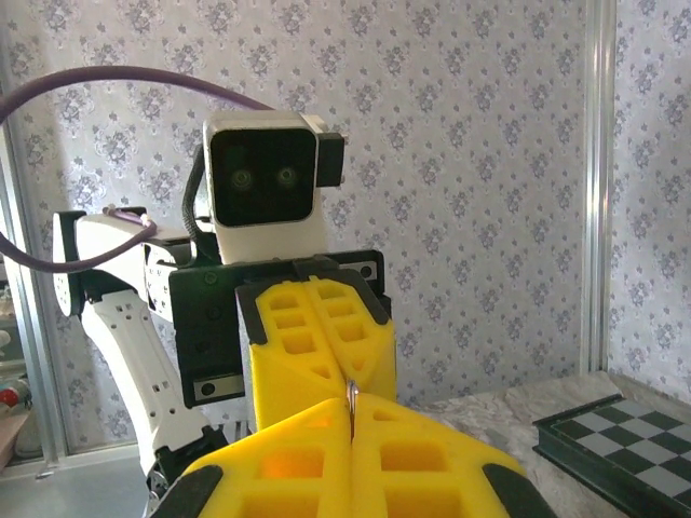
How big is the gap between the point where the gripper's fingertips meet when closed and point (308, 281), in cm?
8.7

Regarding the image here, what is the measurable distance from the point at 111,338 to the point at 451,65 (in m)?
0.692

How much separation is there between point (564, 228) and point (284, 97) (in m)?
0.604

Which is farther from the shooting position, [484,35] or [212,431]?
[484,35]

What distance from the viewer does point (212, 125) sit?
158 mm

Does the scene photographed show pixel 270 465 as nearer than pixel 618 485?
Yes

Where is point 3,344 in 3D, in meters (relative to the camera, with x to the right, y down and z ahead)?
(-0.806, 0.200, 0.981)

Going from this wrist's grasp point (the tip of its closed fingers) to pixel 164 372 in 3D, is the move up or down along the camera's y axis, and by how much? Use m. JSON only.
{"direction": "down", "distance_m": 0.084}

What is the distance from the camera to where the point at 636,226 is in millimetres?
788

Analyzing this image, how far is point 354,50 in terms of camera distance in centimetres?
71.4

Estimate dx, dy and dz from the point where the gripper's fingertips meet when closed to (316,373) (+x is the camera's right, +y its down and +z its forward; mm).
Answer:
(-10, -1, 33)

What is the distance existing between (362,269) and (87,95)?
0.632m

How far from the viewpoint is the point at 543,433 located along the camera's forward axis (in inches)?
23.19

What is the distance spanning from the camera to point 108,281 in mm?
462

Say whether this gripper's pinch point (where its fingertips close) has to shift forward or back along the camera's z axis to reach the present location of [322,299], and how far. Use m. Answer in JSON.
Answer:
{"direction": "forward", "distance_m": 0.072}

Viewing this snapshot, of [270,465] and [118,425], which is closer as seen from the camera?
[270,465]

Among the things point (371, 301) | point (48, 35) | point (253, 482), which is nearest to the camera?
point (253, 482)

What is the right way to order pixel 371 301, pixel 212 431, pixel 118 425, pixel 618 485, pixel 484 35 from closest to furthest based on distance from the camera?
pixel 371 301 < pixel 212 431 < pixel 618 485 < pixel 118 425 < pixel 484 35

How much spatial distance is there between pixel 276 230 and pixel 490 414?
0.657m

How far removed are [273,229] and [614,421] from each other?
0.632 metres

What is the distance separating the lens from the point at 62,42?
2.032 ft

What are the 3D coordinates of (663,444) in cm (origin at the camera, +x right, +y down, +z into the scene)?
(40.6, 23.7, 53.6)

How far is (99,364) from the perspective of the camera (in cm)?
68.6

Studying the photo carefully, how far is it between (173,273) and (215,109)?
0.582 m

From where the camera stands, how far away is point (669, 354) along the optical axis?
745mm

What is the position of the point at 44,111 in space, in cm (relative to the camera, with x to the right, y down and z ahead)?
(-45.0, -22.1, 62.2)

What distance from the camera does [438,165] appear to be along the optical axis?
0.776 m
